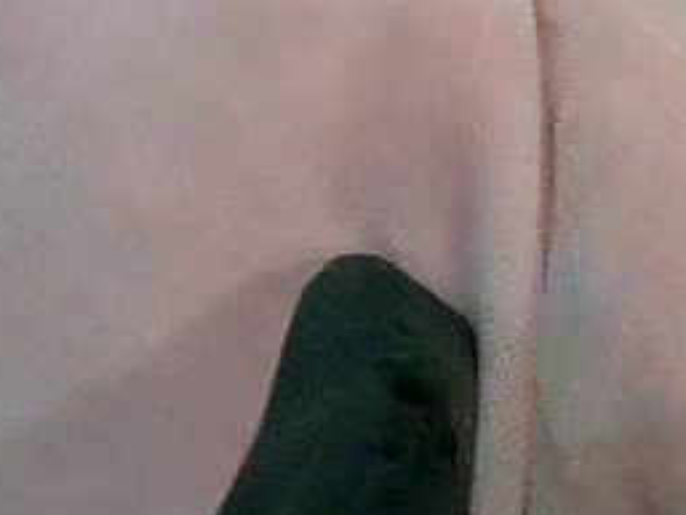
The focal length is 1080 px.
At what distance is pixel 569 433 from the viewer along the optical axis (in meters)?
0.09

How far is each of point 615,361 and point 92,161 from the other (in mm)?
53

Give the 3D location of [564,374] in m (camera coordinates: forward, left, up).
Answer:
(0.091, -0.019, -0.010)

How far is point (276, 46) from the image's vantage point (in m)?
0.10

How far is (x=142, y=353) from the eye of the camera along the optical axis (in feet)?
0.35

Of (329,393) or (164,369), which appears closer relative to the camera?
(329,393)

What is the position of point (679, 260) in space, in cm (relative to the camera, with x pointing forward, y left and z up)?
(8.6, -2.8, 0.0)

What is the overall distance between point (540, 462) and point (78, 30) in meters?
0.06

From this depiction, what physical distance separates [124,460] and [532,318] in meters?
0.04

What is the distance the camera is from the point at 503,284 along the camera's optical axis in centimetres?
9.1

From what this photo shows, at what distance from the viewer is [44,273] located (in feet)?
0.36

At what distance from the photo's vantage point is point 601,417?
88 mm

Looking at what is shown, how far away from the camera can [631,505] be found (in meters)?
0.09

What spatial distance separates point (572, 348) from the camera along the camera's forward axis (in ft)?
0.30

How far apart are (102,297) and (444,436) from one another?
0.04 m

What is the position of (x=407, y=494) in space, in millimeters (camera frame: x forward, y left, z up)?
(69, -4, -15)

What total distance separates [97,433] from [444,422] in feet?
0.14

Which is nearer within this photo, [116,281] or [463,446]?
[463,446]

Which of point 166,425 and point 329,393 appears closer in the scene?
point 329,393

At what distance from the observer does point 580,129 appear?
0.303 feet
